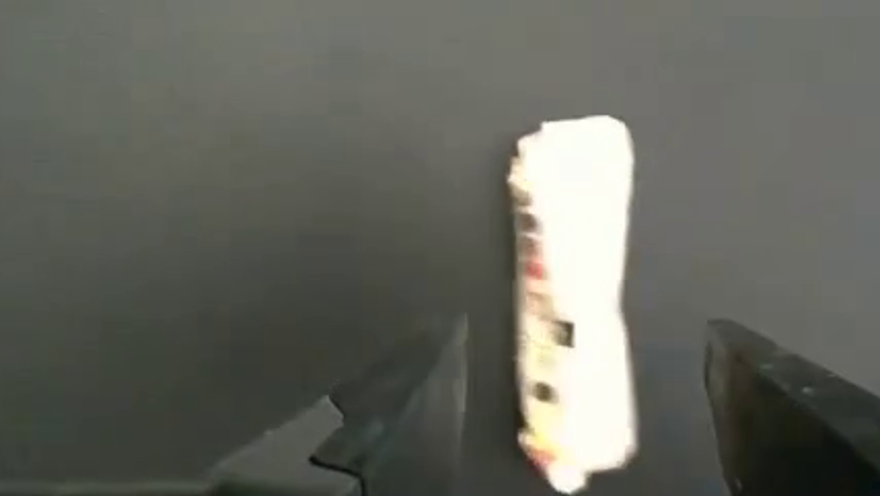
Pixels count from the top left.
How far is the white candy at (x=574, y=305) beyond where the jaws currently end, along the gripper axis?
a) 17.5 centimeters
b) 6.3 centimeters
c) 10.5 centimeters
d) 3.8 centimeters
d
